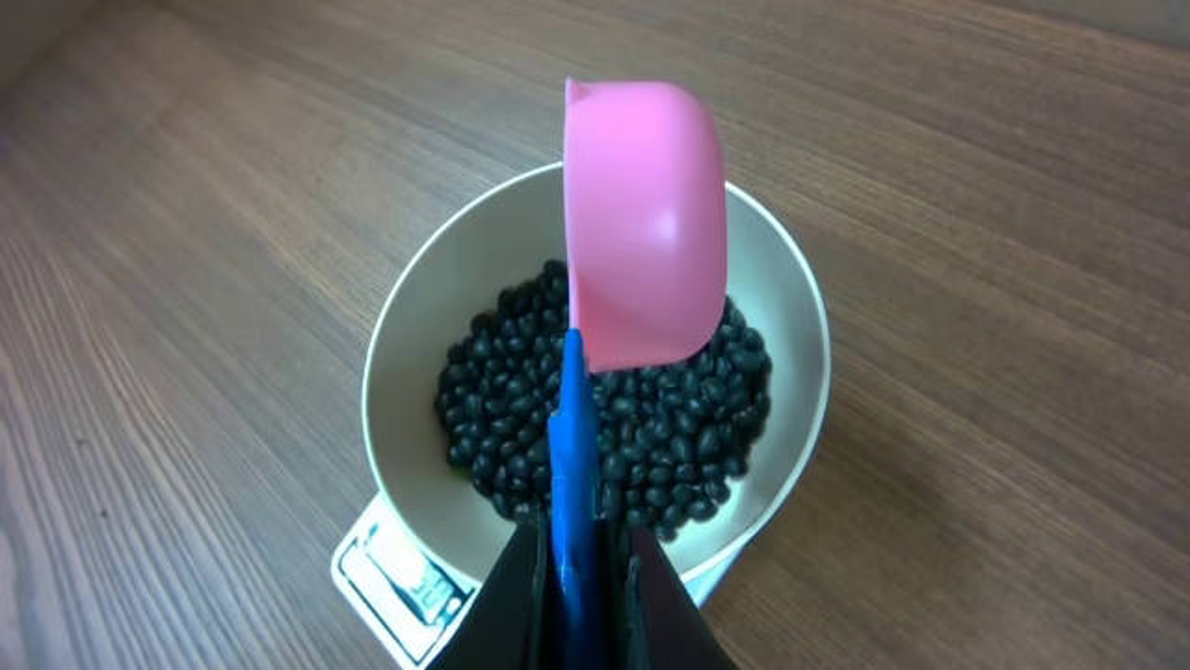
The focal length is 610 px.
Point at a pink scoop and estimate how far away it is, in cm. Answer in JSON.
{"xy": [642, 159], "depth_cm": 12.6}
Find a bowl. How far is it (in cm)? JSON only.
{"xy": [489, 248], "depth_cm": 26.5}
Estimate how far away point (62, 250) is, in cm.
49.0
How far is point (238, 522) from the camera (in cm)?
34.0
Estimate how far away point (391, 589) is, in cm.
28.2
